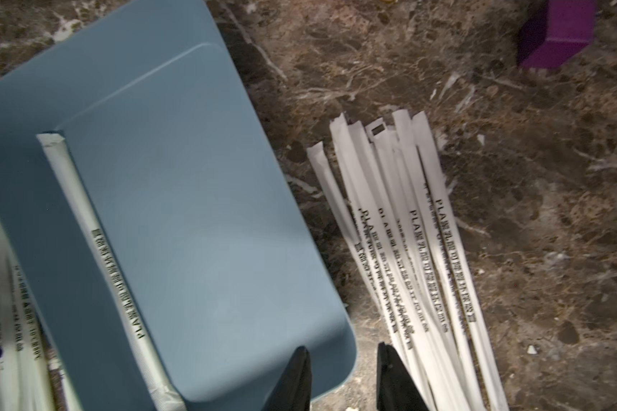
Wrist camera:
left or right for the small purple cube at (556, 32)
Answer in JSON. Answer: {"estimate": "right"}
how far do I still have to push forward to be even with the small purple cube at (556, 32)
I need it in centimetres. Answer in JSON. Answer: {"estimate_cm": 13.1}
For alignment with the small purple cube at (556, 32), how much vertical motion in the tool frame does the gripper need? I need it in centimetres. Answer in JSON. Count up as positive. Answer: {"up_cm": 11.8}
